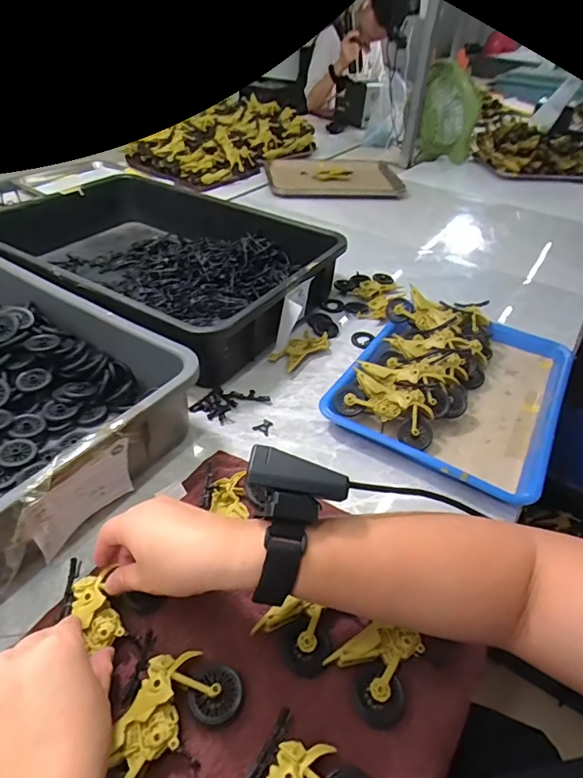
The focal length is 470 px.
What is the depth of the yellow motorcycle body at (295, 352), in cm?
66.5
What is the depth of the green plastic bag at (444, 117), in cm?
134.6
